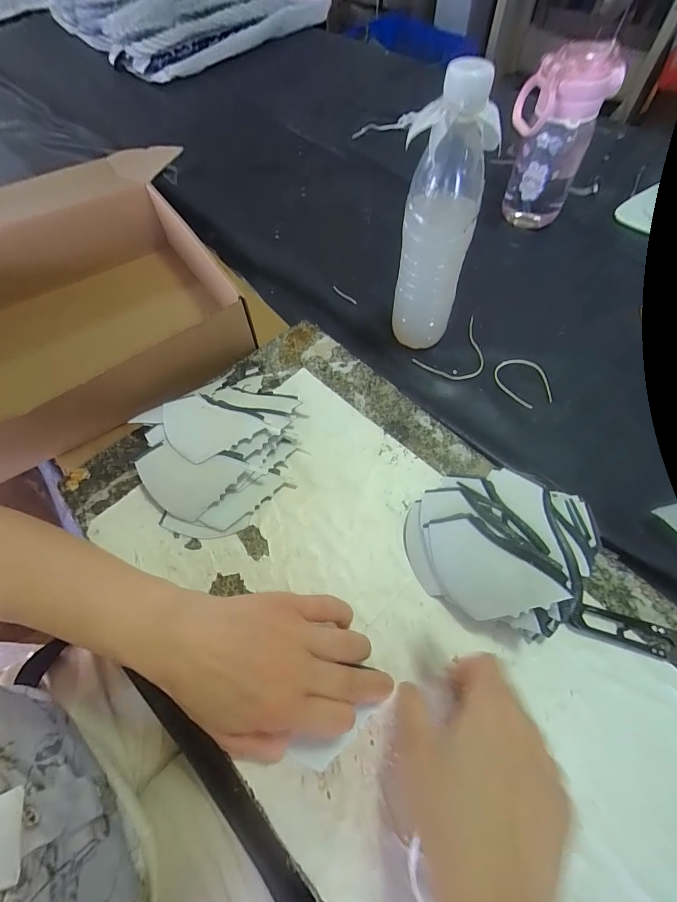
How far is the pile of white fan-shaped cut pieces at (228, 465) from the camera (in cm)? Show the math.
Opposite edges: (217, 382), (217, 538)
Physical size ≈ 14.1 cm
Size in the image = 538 − 382 = 156 px
Focal length ≈ 380 px
Depth = focal length × physical size / size in the image = 380 × 14.1 / 156 = 34.3 cm
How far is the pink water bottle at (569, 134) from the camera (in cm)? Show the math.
Opposite edges: (605, 40), (514, 227)
Physical size ≈ 26.7 cm
Size in the image = √((605 − 514)² + (227 − 40)²) = 208 px
Depth = focal length × physical size / size in the image = 380 × 26.7 / 208 = 48.8 cm
